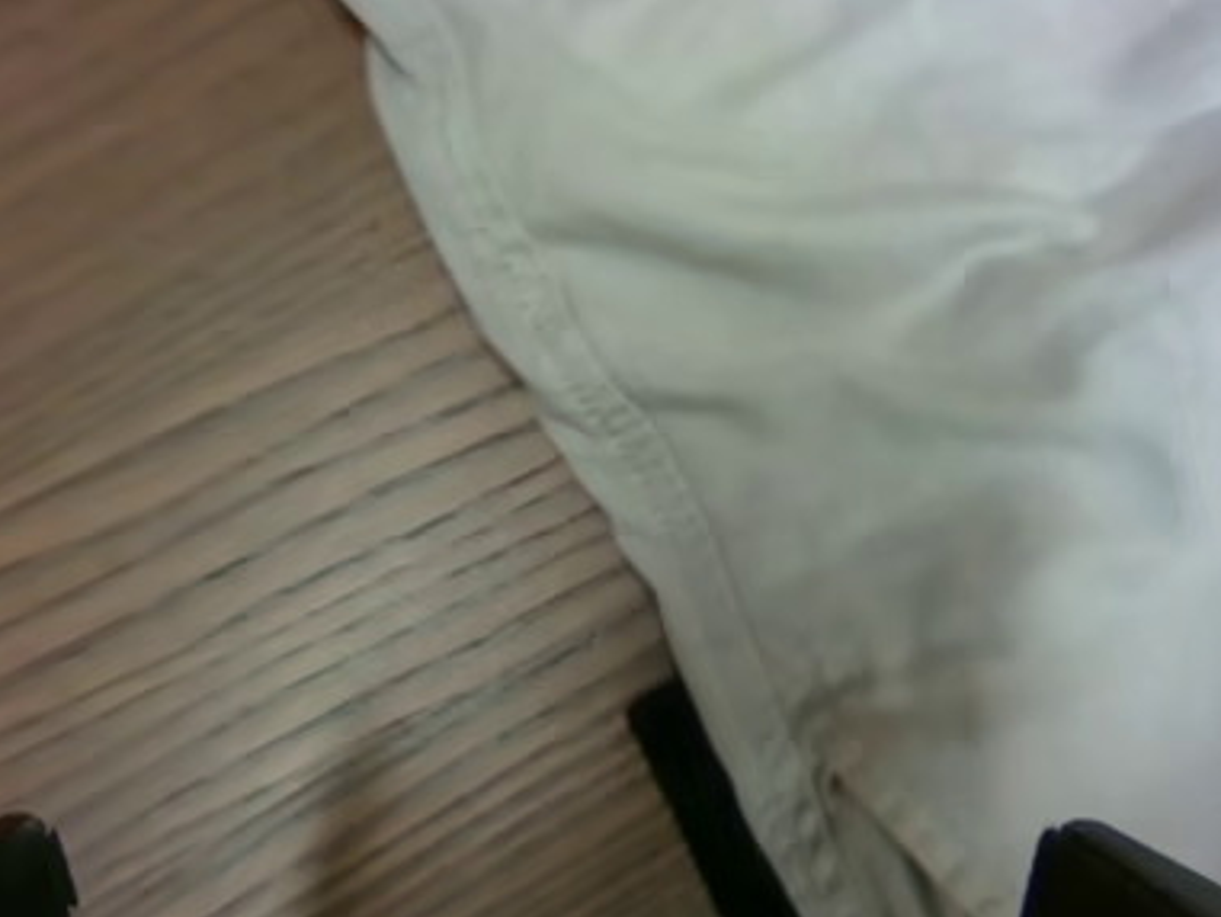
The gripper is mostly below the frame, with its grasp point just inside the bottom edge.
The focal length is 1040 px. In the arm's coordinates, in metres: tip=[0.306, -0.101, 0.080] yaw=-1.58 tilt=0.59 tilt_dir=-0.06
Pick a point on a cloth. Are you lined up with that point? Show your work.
Cloth: pixel (1007, 238)
Where the gripper would land: (530, 771)
Error right in the image ~ 0.075 m
Error up in the image ~ 0.086 m
Image right, in the arm's axes = (cos(yaw), sin(yaw)) = (cos(-1.58), sin(-1.58)) = (-0.009, -1.000)
Image up, in the arm's axes = (-sin(yaw), cos(yaw)) = (1.000, -0.009)
Move = error right * image right + error up * image up = 0.075 * (-0.009, -1.000) + 0.086 * (1.000, -0.009) = (0.085, -0.076) m
Goal = tip + move = (0.306, -0.101) + (0.085, -0.076) = (0.391, -0.177) m
Length of the move = sqrt(0.085**2 + (-0.076)**2) = 0.114 m
Lined up (within 0.02 m)? 0.114 >= 0.02, so no
